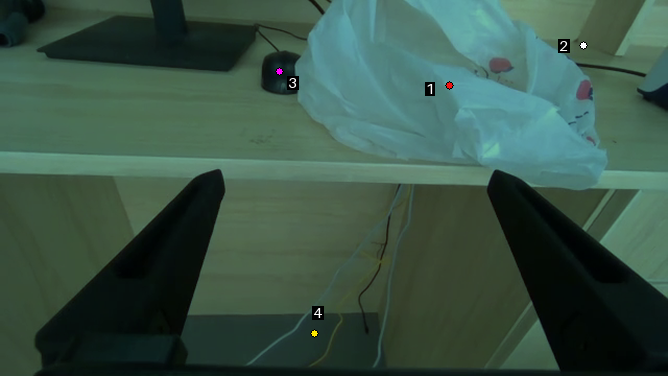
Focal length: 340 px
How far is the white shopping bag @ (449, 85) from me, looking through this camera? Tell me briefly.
Somewhere near 198 millimetres.
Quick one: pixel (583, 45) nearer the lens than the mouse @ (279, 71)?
no
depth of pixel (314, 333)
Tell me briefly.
Estimated at 1024 millimetres.
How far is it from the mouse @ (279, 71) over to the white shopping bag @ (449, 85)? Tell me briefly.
Close to 213 millimetres.
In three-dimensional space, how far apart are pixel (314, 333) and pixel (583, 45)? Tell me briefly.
I'd say 966 millimetres.
